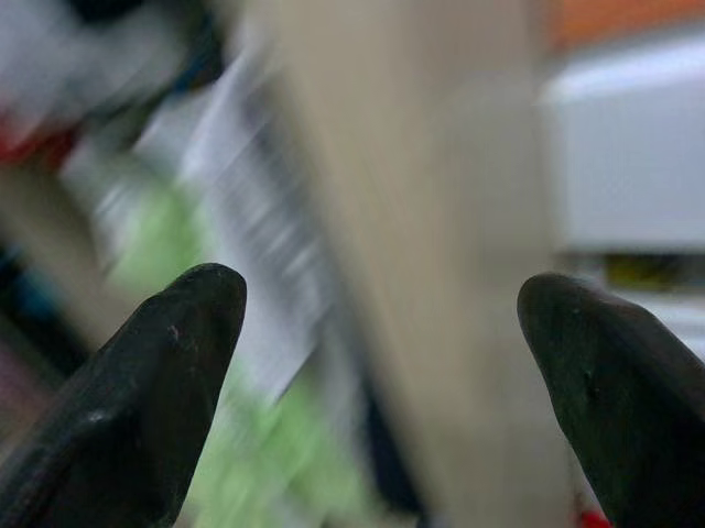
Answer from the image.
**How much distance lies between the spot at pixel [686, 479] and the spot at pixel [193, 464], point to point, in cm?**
The direct distance between the spot at pixel [686, 479] and the spot at pixel [193, 464] works out to 7.1 centimeters.

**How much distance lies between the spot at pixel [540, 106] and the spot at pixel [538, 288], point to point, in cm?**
The direct distance between the spot at pixel [540, 106] and the spot at pixel [538, 288] works out to 30.2 centimeters.

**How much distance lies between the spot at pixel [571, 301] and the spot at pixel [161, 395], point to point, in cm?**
The direct distance between the spot at pixel [571, 301] and the spot at pixel [161, 395] works out to 6.8 centimeters.

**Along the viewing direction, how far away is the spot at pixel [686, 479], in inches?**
The distance from the camera to the spot at pixel [686, 479] is 2.2 inches.

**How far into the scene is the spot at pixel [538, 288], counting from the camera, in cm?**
Looking through the camera, the spot at pixel [538, 288] is about 9.3 centimeters away.

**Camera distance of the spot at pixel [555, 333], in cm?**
Measured from the camera, the spot at pixel [555, 333] is 8.3 centimeters away.

